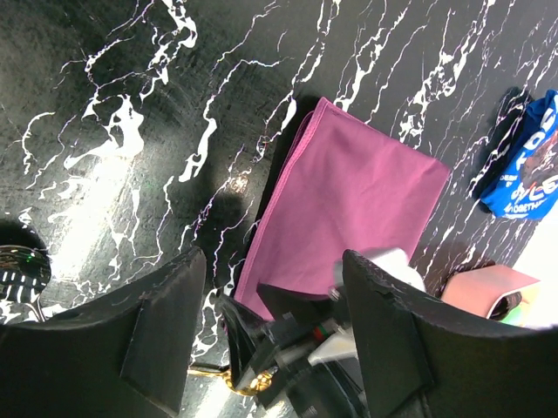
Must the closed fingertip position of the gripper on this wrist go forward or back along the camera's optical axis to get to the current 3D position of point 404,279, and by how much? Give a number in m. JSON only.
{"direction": "forward", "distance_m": 0.041}

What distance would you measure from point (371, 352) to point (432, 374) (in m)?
0.043

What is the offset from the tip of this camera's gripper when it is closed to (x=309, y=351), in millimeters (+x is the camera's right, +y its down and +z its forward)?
(20, 68, 63)

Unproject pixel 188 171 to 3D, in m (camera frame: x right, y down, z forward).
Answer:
(-0.069, -0.030, 0.256)

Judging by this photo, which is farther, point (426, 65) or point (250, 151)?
point (426, 65)

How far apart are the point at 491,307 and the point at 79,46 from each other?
2.001ft

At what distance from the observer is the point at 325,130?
0.301 m

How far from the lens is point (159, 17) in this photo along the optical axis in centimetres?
20.6

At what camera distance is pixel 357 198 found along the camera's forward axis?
368 millimetres

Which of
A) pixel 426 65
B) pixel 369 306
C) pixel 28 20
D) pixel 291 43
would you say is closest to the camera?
pixel 369 306

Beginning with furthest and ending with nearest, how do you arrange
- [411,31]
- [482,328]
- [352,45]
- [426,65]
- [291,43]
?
[426,65] → [411,31] → [352,45] → [291,43] → [482,328]

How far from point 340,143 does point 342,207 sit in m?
0.073

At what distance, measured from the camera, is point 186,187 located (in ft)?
0.850

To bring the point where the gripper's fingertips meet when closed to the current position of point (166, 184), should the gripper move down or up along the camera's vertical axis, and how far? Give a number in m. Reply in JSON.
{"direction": "up", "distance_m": 0.040}

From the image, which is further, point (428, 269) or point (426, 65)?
point (428, 269)

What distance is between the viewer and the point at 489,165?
1.705 ft

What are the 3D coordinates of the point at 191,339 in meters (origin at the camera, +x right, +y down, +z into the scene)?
(-0.033, 0.047, 0.125)

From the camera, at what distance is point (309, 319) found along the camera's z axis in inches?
10.43

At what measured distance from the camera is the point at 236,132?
10.43 inches

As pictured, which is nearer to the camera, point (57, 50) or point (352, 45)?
point (57, 50)

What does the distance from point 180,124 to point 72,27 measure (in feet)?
0.264

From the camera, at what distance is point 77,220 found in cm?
22.5

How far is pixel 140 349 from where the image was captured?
8.1cm

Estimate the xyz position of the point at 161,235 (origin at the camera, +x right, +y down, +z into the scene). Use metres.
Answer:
(-0.092, 0.018, 0.263)

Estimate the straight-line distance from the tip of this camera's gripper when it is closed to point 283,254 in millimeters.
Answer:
195

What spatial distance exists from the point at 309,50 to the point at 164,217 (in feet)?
0.576

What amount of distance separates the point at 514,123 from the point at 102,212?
1.884ft
